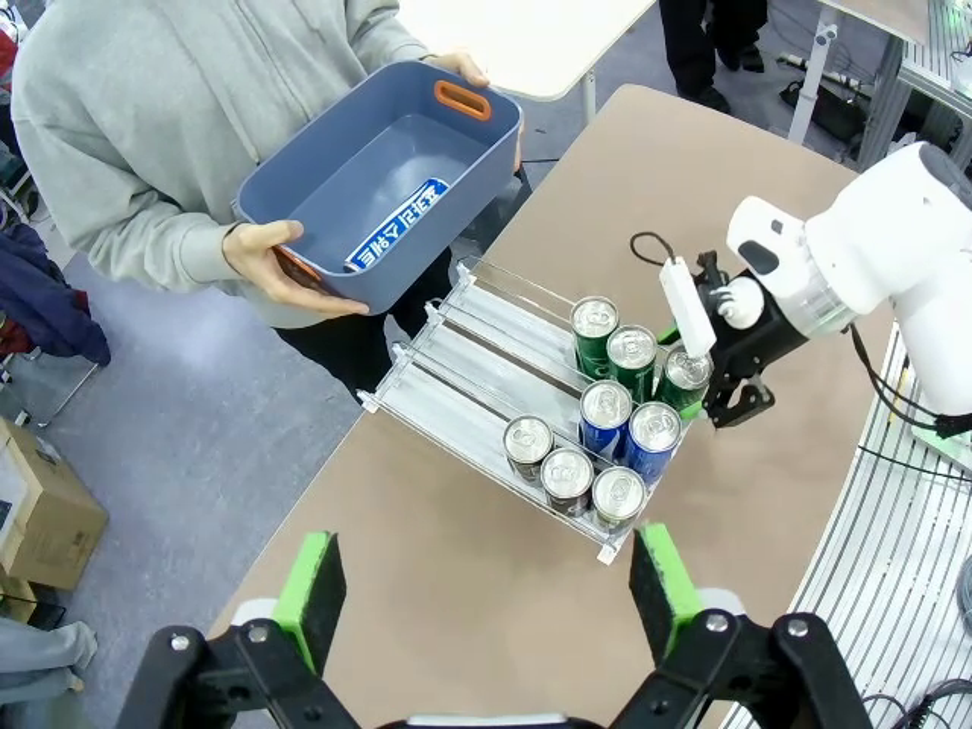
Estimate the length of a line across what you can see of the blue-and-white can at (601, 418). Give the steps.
True span ≈ 4.5 cm
Edge pixels: (581, 414), (625, 424)
Span in pixels = √((625 - 581)² + (424 - 414)²) = 45 px
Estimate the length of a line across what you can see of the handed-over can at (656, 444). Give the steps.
True span ≈ 4.6 cm
Edge pixels: (628, 435), (673, 450)
Span in pixels = √((673 - 628)² + (450 - 435)²) = 47 px
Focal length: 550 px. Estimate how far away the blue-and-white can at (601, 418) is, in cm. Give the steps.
Distance from the camera = focal length × true span / span in pixels = 550 × 4.5 / 45 = 55.0 cm
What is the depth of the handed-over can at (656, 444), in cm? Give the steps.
Distance from the camera = focal length × true span / span in pixels = 550 × 4.6 / 47 = 53.8 cm
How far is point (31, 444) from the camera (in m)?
1.633
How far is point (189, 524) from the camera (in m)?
1.646
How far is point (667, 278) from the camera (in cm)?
40.0
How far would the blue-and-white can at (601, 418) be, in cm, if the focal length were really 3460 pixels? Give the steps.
Distance from the camera = focal length × true span / span in pixels = 3460 × 4.5 / 45 = 346.0 cm
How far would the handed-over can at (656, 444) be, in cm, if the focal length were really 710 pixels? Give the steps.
Distance from the camera = focal length × true span / span in pixels = 710 × 4.6 / 47 = 69.5 cm
